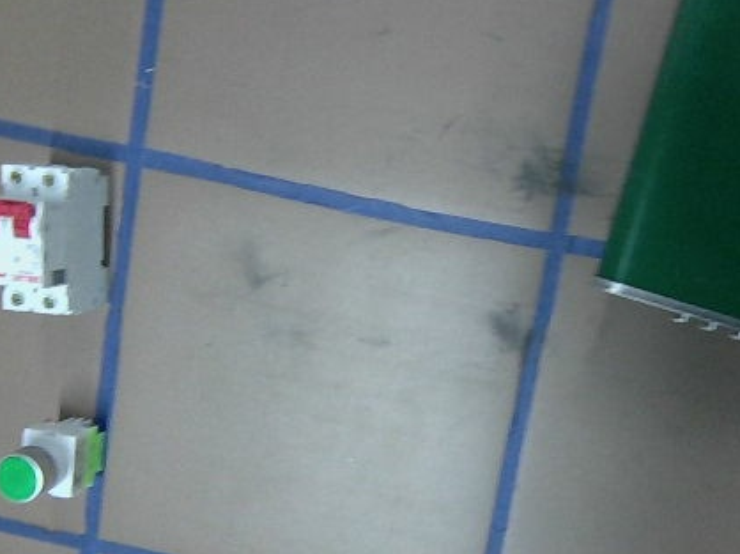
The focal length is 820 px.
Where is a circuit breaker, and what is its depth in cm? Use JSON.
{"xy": [41, 236], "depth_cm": 41.2}
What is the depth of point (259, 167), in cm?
46.2
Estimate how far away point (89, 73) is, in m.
0.460
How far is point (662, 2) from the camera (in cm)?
43.7
